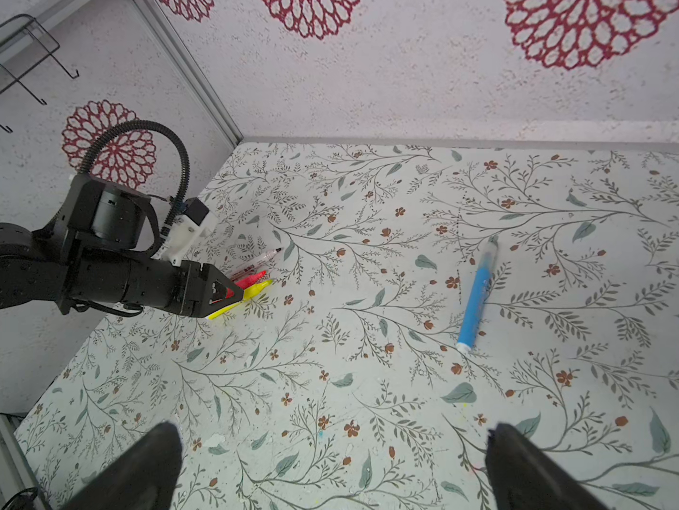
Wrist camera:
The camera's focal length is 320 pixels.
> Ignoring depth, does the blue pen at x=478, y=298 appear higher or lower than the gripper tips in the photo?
higher
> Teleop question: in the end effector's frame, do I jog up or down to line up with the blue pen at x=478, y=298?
down
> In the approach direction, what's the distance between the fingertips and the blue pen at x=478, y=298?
approx. 24 centimeters
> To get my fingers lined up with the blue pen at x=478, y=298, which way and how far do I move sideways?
17 centimeters to the right
